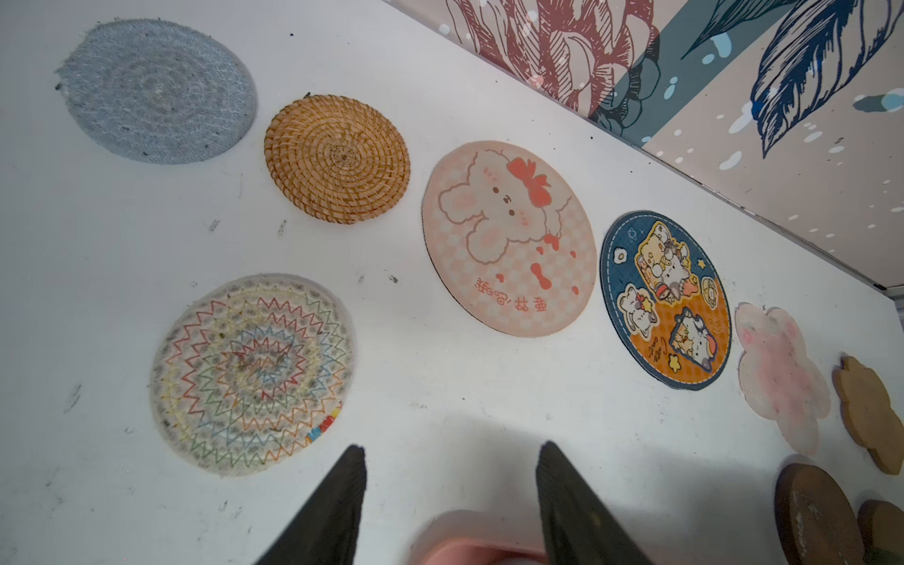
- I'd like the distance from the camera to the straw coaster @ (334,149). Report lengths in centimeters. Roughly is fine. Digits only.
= 25
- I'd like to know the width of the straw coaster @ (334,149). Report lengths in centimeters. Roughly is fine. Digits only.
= 11
